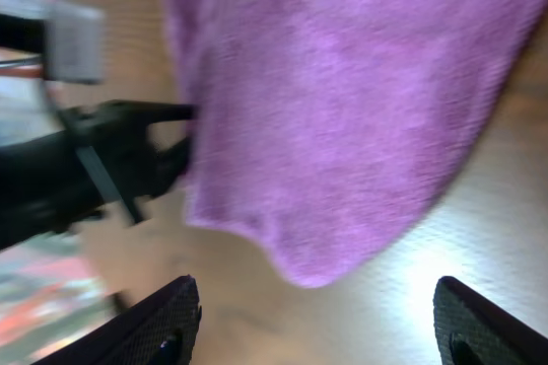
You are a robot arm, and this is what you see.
- Is the small white tag seen at <75, 21> less than 9 cm from where the fingers end? Yes or no?
- no
- How much does the wrist need to advance for the fingertips to be even with the purple cloth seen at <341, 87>?
- The remaining forward travel before the fingers are even with the purple cloth is 11 cm.
- Please give the horizontal and the vertical move that line up the jaws with the purple cloth.
- Pointing the fingers straight at the purple cloth calls for a shift of 2 cm right and 4 cm up.
